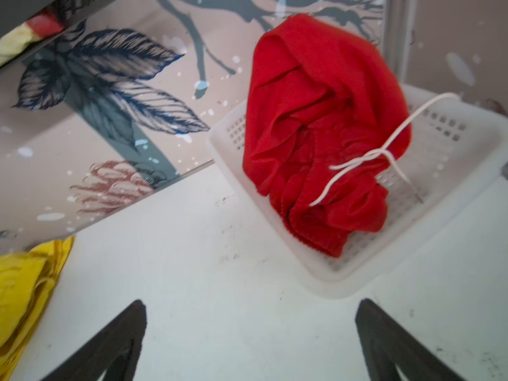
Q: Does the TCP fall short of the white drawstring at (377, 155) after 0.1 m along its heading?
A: yes
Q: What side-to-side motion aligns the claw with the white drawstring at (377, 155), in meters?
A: Close to 0.172 m right.
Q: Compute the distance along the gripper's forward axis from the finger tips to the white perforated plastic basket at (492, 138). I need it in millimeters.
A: Around 148 mm to go.
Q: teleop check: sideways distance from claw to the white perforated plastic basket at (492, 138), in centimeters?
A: Looks like 24.4 cm right.
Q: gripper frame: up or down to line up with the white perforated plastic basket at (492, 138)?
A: You'd move up.
